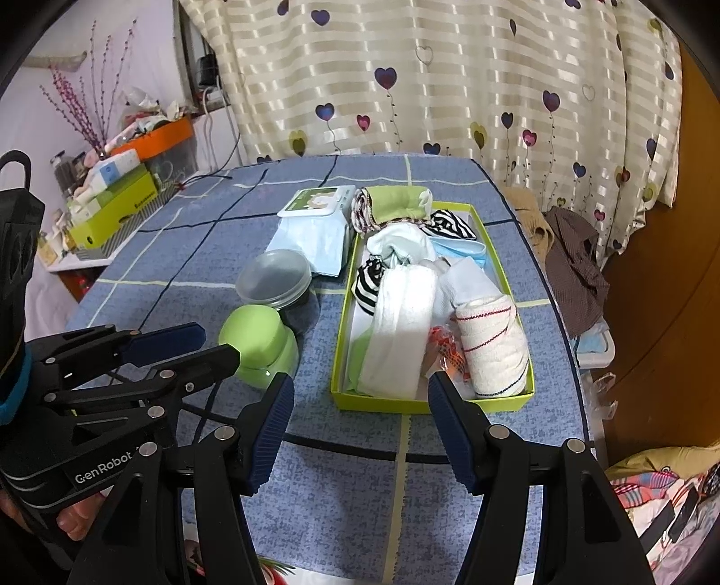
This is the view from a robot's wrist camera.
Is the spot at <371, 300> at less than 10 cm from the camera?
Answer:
no
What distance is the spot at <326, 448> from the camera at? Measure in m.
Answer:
about 0.186 m
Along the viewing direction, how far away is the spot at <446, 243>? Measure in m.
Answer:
about 0.293 m
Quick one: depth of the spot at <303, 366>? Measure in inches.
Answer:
about 9.3 in
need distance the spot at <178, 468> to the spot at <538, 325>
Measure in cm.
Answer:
about 29.8 cm
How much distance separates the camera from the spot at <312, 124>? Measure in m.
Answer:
about 0.582 m
